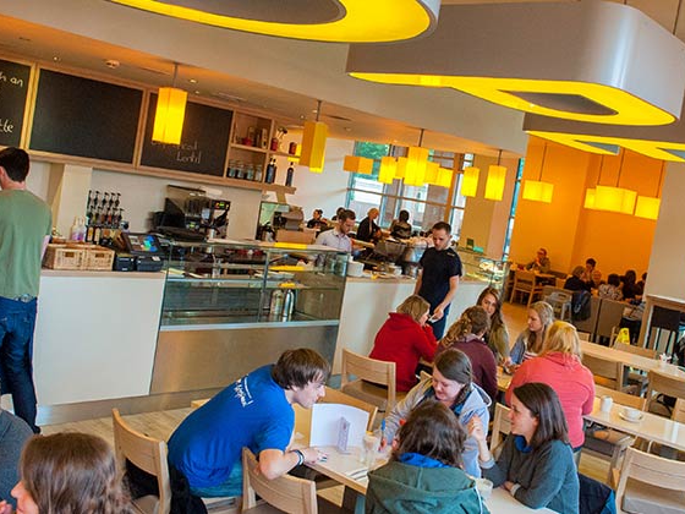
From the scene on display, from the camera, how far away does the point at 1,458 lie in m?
2.39

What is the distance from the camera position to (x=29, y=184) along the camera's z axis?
8.19 m

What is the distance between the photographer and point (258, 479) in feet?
10.3

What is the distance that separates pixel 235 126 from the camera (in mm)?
9623

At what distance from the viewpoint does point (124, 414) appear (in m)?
5.82

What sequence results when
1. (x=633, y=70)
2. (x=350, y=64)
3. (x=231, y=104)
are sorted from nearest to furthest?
(x=633, y=70)
(x=350, y=64)
(x=231, y=104)

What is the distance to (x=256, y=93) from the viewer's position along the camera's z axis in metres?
7.53

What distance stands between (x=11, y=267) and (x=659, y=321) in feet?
27.8

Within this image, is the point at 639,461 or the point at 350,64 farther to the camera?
the point at 350,64

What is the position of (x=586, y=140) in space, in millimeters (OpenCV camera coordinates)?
(1940, -929, 6362)

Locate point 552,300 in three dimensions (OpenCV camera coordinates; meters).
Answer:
(3.33, 0.69, 12.70)

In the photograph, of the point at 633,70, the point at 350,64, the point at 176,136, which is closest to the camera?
the point at 633,70

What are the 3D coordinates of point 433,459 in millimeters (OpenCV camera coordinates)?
(315, 700, 2777)

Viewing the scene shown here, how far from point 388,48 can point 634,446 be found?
10.9ft

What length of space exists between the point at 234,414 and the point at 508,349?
3.34 m

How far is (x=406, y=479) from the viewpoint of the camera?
8.91 feet

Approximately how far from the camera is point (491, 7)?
4.01 m

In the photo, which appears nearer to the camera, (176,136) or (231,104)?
(176,136)

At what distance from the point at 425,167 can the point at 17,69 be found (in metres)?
4.18

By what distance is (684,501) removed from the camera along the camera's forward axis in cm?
451

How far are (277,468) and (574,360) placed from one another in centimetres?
234

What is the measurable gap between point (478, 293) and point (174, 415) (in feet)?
14.3
